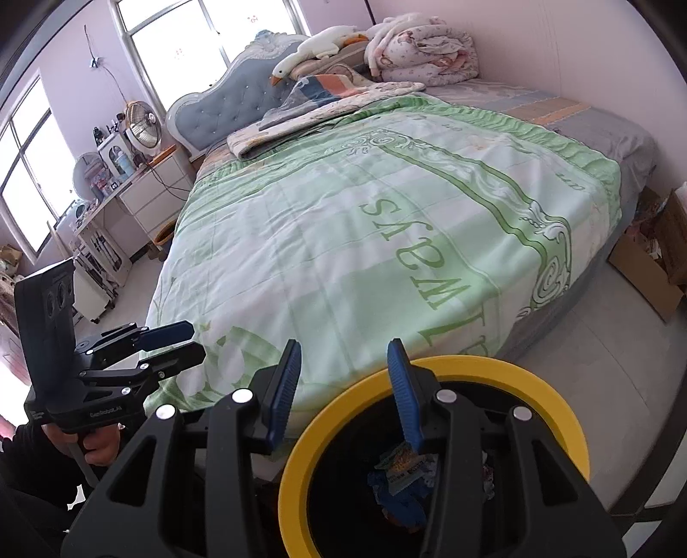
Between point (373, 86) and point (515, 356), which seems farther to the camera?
point (373, 86)

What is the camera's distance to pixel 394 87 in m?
1.017

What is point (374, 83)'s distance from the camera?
1.322 m

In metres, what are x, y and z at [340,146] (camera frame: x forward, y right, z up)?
(0.669, -0.013, 0.368)

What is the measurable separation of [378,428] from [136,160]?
239.6 centimetres

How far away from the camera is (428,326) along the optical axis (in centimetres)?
24.7

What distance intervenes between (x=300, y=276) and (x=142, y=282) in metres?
2.245

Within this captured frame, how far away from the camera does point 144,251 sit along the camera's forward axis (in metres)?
2.150

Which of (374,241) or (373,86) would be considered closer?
(374,241)

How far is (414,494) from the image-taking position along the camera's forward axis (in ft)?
0.908

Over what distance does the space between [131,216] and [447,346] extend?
2800mm

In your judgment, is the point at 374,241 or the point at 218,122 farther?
the point at 218,122

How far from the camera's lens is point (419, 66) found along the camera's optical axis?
1.086m

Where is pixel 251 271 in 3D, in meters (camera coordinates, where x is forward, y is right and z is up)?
(0.367, -0.136, 0.011)

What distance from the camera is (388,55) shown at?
1.108 meters

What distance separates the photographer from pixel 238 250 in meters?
0.427

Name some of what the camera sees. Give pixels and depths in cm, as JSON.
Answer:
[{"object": "white desk", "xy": [146, 189], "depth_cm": 151.4}, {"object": "bin", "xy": [537, 386], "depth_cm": 17.0}]

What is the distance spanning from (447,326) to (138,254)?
9.759 ft
